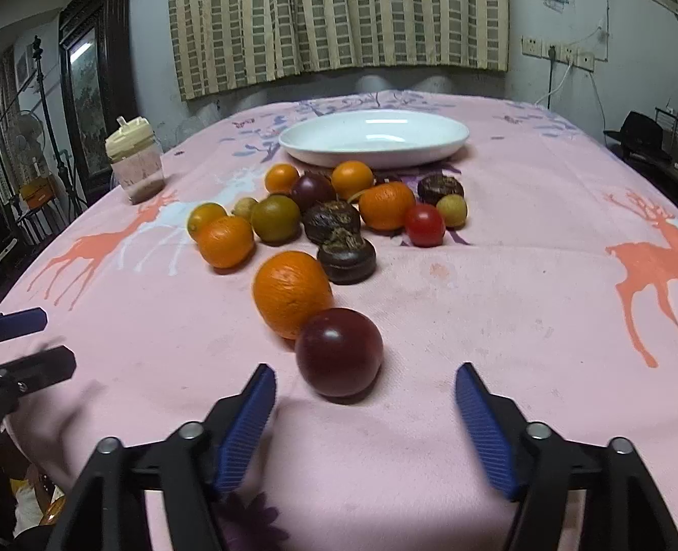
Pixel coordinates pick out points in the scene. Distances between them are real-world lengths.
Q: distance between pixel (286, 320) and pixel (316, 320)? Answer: approx 2.3 centimetres
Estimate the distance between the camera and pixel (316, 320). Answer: Its depth is about 12.9 centimetres.
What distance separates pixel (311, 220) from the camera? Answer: 22.4 centimetres, roughly.
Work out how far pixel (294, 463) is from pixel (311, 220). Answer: About 16.5 centimetres, straight-line.
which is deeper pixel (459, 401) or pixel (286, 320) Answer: The farther one is pixel (286, 320).
